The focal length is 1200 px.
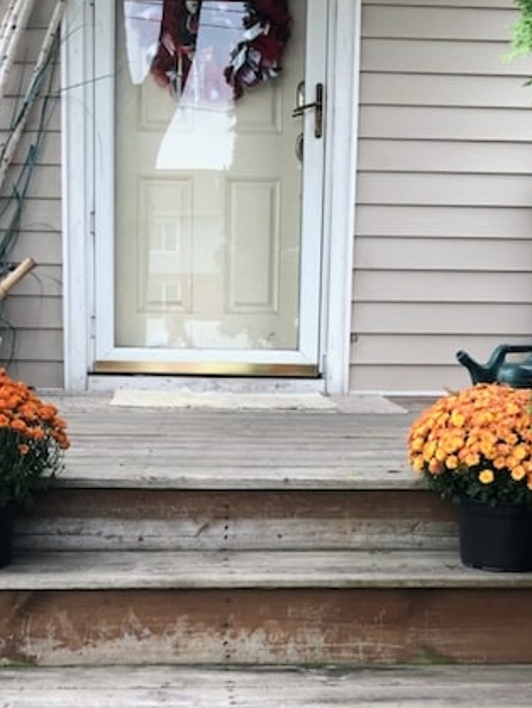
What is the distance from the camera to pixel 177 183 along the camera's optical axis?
180 inches

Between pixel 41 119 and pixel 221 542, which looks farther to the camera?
pixel 41 119

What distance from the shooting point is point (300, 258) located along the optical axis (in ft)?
15.0

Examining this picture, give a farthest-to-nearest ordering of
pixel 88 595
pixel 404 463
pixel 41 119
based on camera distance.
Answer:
pixel 41 119, pixel 404 463, pixel 88 595

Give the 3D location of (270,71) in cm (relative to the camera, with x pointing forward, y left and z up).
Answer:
(457, -1, 103)

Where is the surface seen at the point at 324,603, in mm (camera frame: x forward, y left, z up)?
(2451, -121, -516)

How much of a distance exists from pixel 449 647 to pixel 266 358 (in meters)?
2.23

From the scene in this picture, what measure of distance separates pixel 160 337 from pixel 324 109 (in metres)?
1.04

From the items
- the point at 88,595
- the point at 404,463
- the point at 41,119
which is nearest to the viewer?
the point at 88,595

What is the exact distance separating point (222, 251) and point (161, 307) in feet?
1.03

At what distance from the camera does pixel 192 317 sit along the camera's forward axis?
460 centimetres

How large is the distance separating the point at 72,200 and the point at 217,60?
75 centimetres

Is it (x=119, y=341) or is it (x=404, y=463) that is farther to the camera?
(x=119, y=341)

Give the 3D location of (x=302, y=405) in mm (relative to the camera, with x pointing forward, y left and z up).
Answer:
(4145, -125, -180)

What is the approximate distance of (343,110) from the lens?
448 cm

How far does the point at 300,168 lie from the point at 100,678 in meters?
2.67

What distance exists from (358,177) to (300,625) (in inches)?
93.6

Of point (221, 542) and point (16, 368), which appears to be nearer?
point (221, 542)

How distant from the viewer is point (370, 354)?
177 inches

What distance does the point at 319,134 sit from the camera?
4.53 meters

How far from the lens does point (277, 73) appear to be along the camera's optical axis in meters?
4.58

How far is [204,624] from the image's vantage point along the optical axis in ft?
7.99

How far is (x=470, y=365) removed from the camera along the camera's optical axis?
3.27 m
